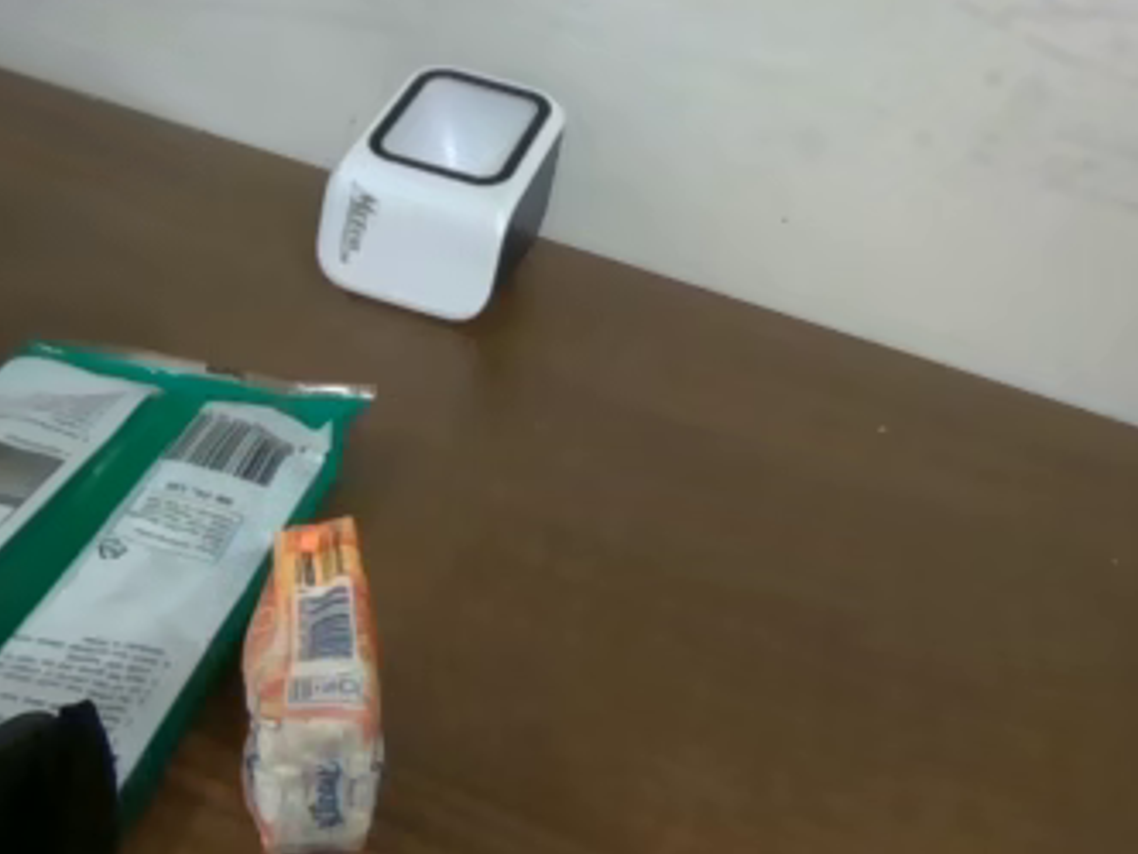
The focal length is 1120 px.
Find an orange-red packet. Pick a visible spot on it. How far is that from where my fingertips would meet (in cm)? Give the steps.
Where the fingertips would meet: at (632, 785), depth ≈ 9.5 cm
Orange-red packet: at (313, 769), depth ≈ 26.1 cm
Forward = object depth - fingertip depth = 26.1 - 9.5 = 16.6 cm
Right of the fingertips ≈ -7.5 cm
Down from the fingertips ≈ 5.8 cm
Distance = √(forward² + right² + down²) = √(16.6² + (-7.5)² + 5.8²) = 19.1 cm
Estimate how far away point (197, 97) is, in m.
0.695
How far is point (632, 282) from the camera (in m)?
0.636
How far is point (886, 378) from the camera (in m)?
0.597
